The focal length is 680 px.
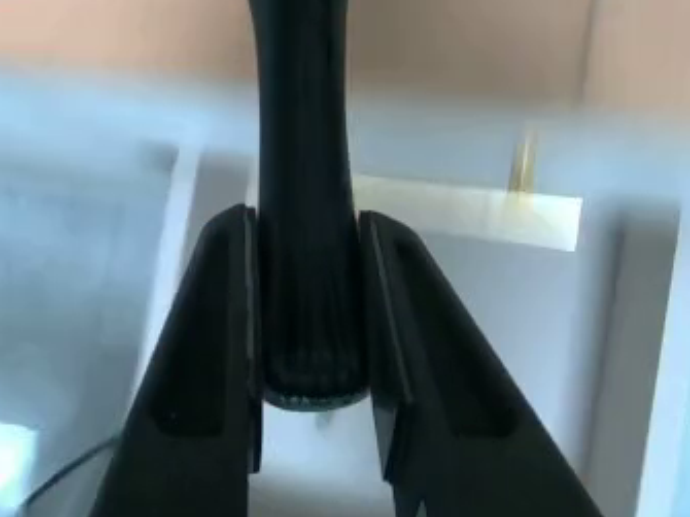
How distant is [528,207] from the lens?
32.9 centimetres

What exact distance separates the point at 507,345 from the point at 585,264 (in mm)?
93

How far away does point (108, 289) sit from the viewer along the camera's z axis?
1059 mm

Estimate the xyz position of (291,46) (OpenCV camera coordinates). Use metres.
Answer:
(-0.010, -0.040, 0.127)

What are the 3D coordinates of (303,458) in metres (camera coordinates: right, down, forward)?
(-0.038, 0.179, 0.607)

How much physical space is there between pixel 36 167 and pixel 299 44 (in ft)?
2.194

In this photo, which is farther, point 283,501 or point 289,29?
point 283,501

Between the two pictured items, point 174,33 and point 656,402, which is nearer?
point 174,33

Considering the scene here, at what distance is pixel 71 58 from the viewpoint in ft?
0.738

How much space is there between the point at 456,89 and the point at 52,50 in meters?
0.138

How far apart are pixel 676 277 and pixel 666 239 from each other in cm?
3.1

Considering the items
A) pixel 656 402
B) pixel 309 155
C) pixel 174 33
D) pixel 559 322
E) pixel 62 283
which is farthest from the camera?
pixel 62 283

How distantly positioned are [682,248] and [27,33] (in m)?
0.412

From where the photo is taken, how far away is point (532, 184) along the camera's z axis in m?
0.340

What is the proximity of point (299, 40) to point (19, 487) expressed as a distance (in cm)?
116.6

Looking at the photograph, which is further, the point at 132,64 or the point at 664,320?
the point at 664,320

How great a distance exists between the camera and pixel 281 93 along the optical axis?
0.414 feet

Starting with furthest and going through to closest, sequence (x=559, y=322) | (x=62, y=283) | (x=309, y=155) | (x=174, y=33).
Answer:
(x=62, y=283), (x=559, y=322), (x=174, y=33), (x=309, y=155)

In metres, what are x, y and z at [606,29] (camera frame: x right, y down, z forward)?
(0.074, -0.066, 0.203)

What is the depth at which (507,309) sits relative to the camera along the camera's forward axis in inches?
23.59

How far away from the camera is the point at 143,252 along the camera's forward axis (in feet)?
3.449

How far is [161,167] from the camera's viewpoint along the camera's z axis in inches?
22.52

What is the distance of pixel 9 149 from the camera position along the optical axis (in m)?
0.572
